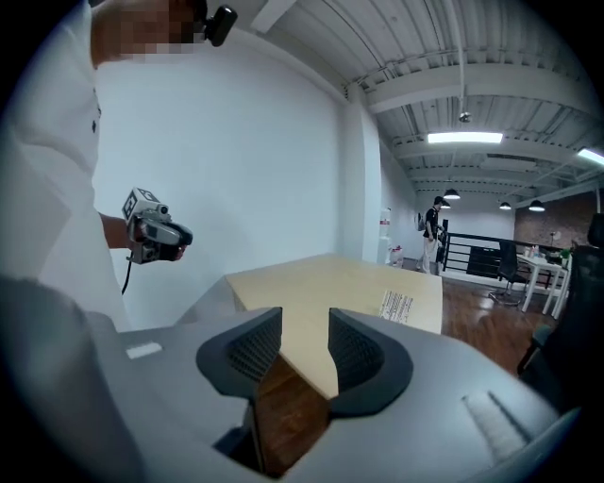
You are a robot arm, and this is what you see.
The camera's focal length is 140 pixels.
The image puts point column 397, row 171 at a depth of 3.140 m.
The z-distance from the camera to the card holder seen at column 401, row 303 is 0.354 m.
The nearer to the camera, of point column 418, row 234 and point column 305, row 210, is point column 305, row 210.
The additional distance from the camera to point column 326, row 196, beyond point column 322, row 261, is 0.219 m.
